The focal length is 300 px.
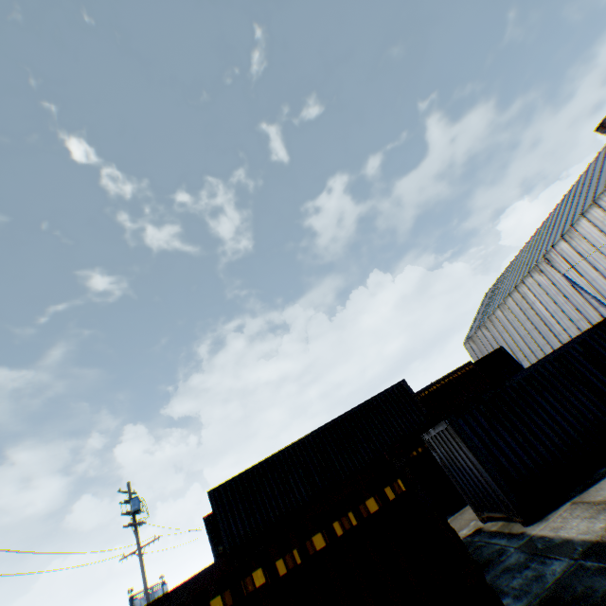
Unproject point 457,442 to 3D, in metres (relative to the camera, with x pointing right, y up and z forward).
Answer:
(4.76, -4.30, 9.32)

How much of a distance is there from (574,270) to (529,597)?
35.6m

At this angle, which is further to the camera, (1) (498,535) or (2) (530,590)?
(1) (498,535)

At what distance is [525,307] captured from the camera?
3753 centimetres

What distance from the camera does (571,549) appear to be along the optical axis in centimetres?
587

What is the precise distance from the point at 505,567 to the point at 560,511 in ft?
7.23

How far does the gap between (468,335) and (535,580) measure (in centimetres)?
5100

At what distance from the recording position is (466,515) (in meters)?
11.6

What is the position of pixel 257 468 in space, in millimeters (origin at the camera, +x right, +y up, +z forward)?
(-2375, -8546, 15672)

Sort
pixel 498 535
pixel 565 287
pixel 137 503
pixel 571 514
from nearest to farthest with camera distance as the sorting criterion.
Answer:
1. pixel 571 514
2. pixel 498 535
3. pixel 137 503
4. pixel 565 287

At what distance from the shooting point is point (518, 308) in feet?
126

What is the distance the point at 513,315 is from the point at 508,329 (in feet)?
8.20

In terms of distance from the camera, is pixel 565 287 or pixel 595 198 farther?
pixel 565 287

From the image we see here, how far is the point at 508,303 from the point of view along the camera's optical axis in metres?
40.0

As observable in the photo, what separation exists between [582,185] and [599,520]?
41155 mm

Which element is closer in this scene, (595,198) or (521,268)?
(595,198)

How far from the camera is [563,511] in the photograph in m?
7.40

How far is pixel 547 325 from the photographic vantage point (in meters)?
35.2

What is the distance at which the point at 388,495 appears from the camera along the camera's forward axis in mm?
4473

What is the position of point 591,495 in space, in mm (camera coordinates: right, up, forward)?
(6977, -4663, 7332)

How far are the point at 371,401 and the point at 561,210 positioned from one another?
37.6 meters

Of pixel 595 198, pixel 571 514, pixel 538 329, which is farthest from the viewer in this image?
pixel 538 329

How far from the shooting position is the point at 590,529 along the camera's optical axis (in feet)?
20.0
